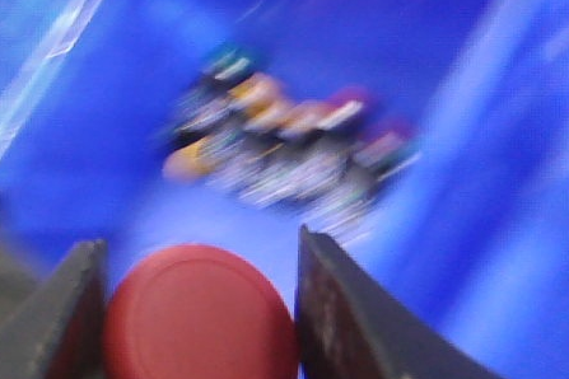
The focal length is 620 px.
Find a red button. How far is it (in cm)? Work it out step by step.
Position in the image: (200, 337)
Edges: (102, 338), (295, 338)
Apparent size = 295 - 102 = 193 px
True size ≈ 3.4 cm
Depth = focal length · true size / apparent size = 620 · 3.4 / 193 = 10.9 cm
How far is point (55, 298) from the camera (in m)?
0.09
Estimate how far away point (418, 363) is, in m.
0.07
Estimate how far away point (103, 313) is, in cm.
10.5
